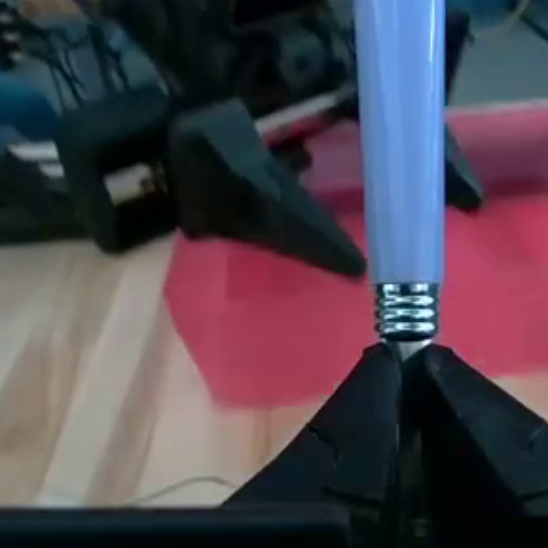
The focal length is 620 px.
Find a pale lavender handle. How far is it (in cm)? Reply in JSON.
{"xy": [404, 222], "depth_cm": 10.4}
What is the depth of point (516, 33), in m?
3.88
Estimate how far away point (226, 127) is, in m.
0.21
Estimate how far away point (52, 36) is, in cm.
138.3
